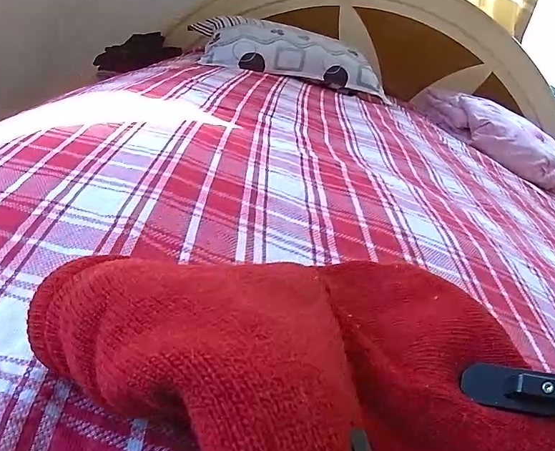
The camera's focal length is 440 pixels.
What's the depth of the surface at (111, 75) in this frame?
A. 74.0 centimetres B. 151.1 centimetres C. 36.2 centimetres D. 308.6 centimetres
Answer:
B.
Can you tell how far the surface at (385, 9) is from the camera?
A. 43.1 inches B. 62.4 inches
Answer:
B.
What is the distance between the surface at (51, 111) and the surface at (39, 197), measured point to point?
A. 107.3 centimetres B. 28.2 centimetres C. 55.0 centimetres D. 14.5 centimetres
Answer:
B.
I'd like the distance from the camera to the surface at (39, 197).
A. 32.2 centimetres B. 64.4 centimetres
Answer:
A.
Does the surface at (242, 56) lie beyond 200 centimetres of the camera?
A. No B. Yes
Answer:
A.
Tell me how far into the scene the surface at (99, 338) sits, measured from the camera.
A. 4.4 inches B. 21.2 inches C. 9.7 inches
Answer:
A.
